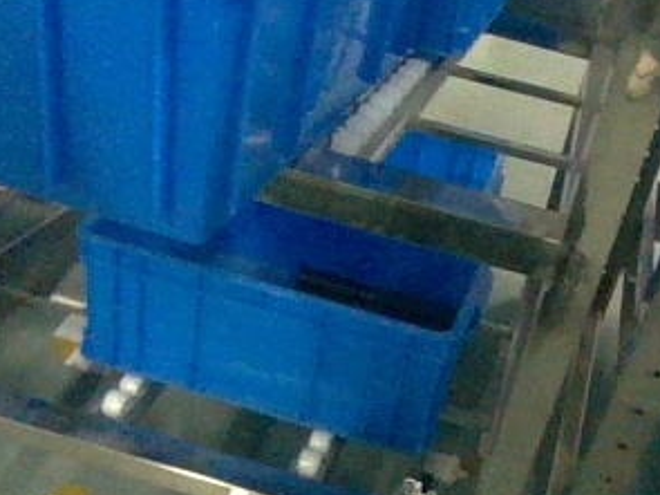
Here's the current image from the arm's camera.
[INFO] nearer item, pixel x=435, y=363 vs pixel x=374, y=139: Pixel x=374, y=139.
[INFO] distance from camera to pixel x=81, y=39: 500 millimetres.
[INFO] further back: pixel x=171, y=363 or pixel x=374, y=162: Pixel x=171, y=363.
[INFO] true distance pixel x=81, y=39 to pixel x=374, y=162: 266 millimetres.
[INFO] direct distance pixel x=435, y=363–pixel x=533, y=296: 240 millimetres.
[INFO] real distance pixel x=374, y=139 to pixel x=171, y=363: 409 millimetres.
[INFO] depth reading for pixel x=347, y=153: 729 millimetres.
